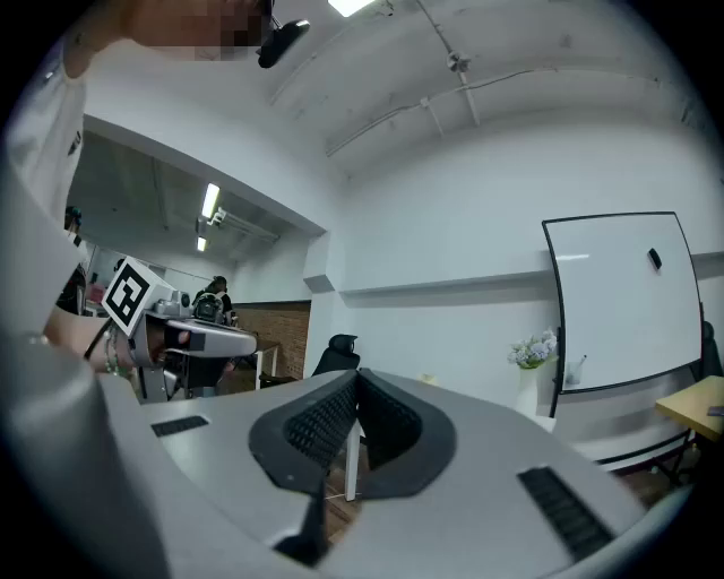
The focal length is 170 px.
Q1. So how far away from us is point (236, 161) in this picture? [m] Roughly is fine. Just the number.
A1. 1.1

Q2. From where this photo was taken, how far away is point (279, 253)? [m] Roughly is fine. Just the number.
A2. 2.9

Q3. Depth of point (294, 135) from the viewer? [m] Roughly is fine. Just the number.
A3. 1.6

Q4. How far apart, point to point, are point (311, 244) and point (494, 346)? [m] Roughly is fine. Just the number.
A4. 2.0

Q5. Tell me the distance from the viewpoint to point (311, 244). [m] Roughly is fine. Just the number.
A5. 1.9

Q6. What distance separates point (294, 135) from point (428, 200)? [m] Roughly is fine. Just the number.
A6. 1.8

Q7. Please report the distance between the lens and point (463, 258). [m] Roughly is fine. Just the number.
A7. 1.1

